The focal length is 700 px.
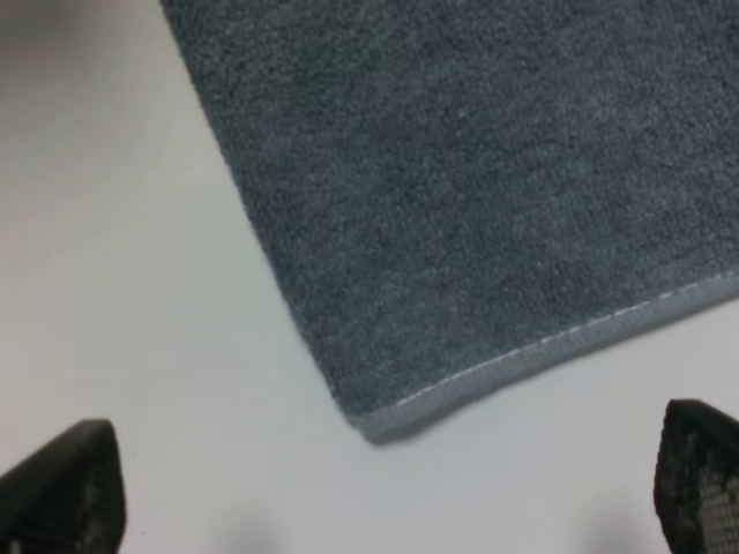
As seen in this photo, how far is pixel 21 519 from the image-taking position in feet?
0.263

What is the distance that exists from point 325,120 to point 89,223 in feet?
0.231

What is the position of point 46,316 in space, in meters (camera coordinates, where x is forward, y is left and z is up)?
(0.195, 0.089, -0.011)

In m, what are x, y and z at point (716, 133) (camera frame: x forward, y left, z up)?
(0.179, -0.087, 0.036)

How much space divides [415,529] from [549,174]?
103mm

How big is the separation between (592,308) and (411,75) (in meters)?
0.077

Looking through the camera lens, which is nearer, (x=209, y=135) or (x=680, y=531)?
(x=680, y=531)

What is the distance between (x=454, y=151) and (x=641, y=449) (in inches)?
3.73

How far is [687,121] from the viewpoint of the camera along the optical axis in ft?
0.586

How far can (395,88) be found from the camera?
0.590ft

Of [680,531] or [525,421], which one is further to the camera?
[525,421]

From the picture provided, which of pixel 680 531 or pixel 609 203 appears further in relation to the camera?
pixel 609 203

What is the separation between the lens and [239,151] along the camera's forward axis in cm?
18.5

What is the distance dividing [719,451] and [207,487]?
14.3cm

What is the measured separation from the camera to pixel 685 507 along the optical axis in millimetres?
105

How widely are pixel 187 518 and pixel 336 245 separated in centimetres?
8.8

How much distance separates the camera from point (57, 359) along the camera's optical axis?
0.643 ft

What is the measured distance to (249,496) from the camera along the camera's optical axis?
19.7cm

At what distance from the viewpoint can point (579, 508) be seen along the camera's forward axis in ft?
0.636

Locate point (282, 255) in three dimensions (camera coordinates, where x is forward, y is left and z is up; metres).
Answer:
(0.188, 0.024, 0.006)

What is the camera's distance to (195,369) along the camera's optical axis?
19.5cm
